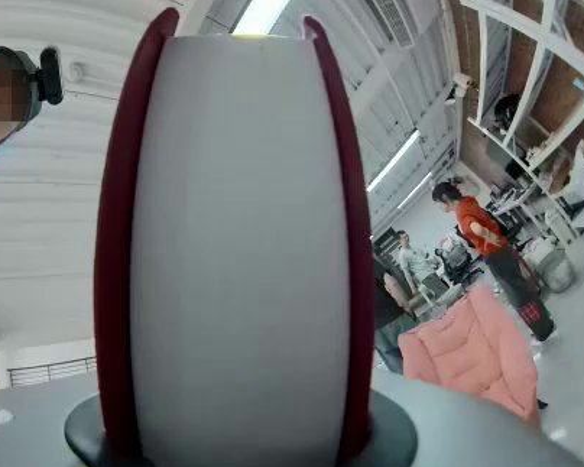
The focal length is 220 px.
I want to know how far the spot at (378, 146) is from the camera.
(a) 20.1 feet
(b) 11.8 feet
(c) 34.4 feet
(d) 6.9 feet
(b) 11.8 feet
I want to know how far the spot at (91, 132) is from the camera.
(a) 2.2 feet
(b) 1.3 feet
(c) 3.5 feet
(c) 3.5 feet
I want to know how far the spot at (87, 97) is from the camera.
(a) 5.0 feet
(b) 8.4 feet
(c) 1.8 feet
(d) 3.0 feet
(d) 3.0 feet
